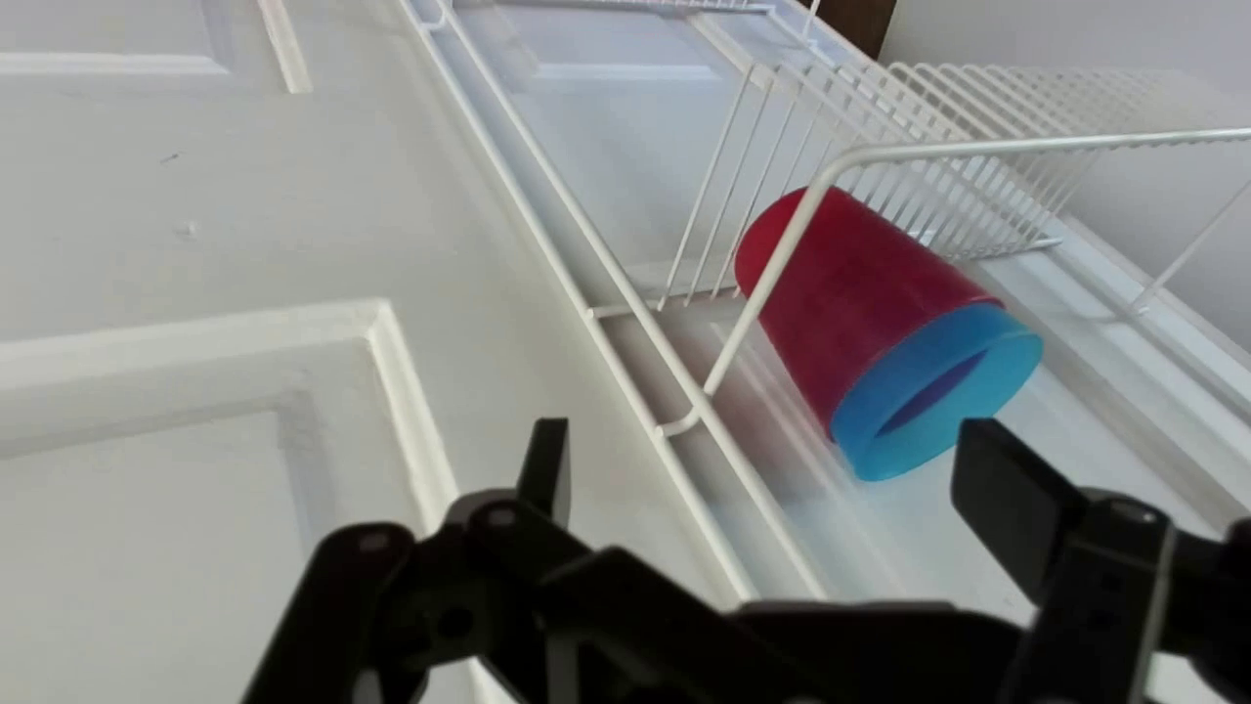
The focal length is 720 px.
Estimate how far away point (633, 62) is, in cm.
50.1
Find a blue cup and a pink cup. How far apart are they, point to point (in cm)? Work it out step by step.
Blue cup: at (905, 375), depth ~ 22.3 cm
Pink cup: at (850, 278), depth ~ 24.1 cm
Offset in the image plane ~ 3.4 cm
Depth offset = 24.1 - 22.3 = 1.8 cm
Straight-line distance = sqrt(offset in the image plane**2 + depth offset**2) = sqrt(3.4**2 + 1.8**2) = 3.8 cm
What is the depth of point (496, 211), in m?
0.34
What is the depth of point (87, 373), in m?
0.24
